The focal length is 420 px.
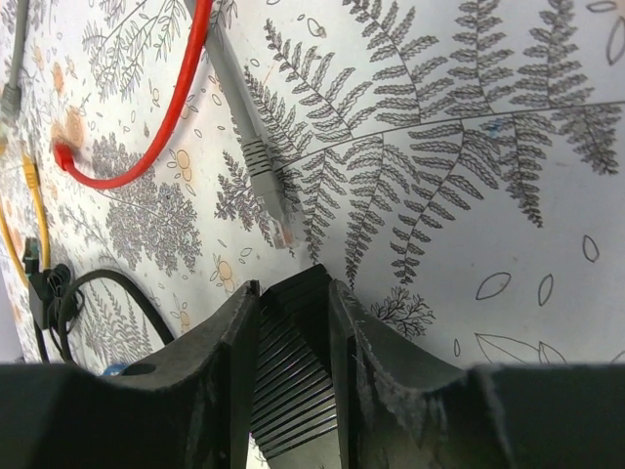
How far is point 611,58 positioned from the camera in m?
0.092

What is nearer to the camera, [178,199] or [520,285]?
[520,285]

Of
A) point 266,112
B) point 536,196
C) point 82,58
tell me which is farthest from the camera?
point 82,58

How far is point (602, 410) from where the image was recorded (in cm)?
3.2

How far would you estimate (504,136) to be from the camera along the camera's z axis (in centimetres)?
11.0

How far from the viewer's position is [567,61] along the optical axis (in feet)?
0.320

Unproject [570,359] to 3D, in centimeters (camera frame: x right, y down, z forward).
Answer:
(6.7, 3.2, 11.1)

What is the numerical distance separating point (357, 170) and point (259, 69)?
0.058m

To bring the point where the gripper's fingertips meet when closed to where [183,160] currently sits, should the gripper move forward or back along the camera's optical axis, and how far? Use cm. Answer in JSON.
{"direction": "forward", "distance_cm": 6.2}

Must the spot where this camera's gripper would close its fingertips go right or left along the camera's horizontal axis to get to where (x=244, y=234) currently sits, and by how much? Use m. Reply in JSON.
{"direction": "left", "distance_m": 0.024}

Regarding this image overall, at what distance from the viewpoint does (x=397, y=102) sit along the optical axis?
0.127 meters

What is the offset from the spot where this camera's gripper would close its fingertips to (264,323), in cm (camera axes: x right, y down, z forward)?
(-1.1, 1.3, 0.7)

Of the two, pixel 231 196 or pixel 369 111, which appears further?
pixel 231 196

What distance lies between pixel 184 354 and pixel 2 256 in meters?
0.653

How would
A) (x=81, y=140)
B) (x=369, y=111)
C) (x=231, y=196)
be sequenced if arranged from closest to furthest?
(x=369, y=111) < (x=231, y=196) < (x=81, y=140)

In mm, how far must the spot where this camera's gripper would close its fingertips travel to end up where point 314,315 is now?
12

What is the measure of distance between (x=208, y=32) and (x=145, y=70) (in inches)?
2.44

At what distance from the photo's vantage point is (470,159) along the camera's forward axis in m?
0.117

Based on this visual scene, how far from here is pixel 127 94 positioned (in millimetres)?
235

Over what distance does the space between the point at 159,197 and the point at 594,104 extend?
205 mm

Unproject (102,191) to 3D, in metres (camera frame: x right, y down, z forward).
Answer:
(-0.148, -0.030, 0.290)

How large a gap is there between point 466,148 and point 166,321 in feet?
0.714

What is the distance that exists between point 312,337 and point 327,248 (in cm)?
3.3

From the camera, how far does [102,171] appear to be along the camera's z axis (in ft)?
0.925

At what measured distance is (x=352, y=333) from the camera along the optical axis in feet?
0.319

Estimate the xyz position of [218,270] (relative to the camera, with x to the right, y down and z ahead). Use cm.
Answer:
(-4.8, 1.8, 21.3)

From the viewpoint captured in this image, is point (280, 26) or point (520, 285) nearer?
point (520, 285)
